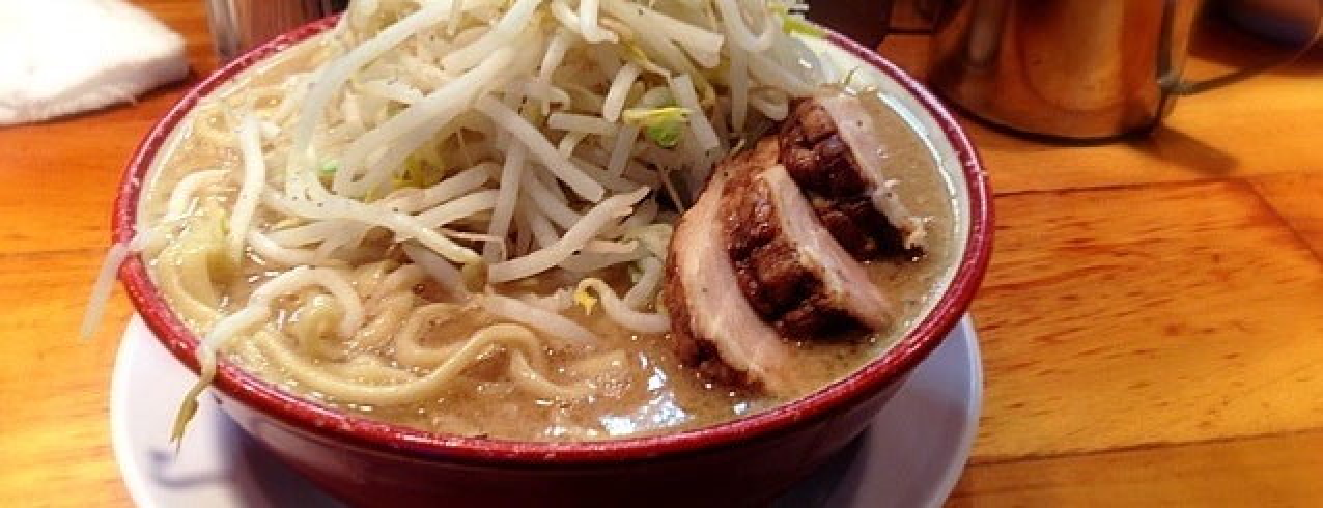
the chashu slice at (718, 305) depth (from camera): 50.8 centimetres
max dimension of the bowl rim at (554, 450): 19.5 centimetres
